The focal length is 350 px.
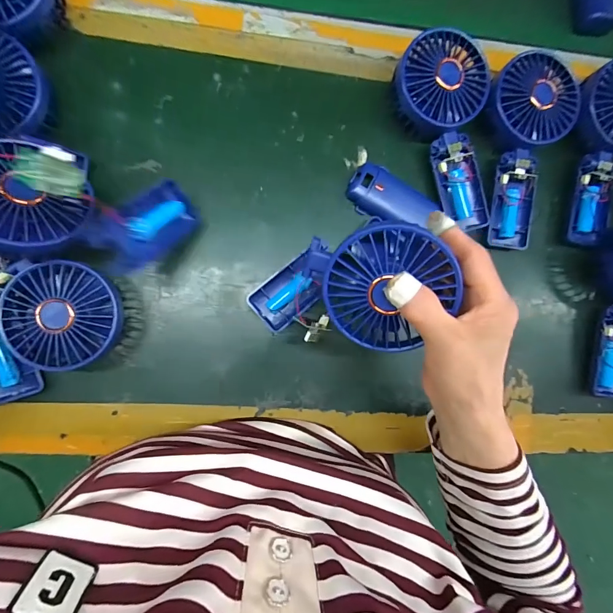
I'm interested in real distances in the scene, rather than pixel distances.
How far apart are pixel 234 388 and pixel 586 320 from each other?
0.381 meters

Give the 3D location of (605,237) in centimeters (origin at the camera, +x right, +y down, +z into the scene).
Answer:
(32.1, -7.4, 37.9)

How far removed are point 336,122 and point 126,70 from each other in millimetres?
203

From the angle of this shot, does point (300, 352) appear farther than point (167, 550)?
Yes

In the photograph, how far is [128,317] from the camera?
32.0 cm

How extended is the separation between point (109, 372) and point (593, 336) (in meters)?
0.486

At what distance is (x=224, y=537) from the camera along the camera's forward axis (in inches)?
7.01

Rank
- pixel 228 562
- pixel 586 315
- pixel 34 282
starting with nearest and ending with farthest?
1. pixel 228 562
2. pixel 34 282
3. pixel 586 315

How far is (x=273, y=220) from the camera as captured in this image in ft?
1.128

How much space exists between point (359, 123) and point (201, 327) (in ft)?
0.845

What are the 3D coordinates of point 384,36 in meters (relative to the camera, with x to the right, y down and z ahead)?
(0.081, -0.278, 0.363)

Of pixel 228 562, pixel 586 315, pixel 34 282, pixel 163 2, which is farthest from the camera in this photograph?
pixel 586 315

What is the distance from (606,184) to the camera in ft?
1.226

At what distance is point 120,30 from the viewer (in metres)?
0.326

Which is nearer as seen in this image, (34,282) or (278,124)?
(34,282)

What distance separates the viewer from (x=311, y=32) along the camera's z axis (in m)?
0.348

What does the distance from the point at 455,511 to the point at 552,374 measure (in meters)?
0.201

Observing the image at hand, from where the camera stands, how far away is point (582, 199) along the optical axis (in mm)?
375

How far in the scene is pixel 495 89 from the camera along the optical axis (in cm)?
33.8

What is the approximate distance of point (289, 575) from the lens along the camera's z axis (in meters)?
0.176

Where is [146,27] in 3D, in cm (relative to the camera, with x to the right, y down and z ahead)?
(-14.8, -25.8, 32.7)

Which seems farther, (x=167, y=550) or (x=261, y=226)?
(x=261, y=226)

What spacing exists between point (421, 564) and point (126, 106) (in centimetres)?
43.0
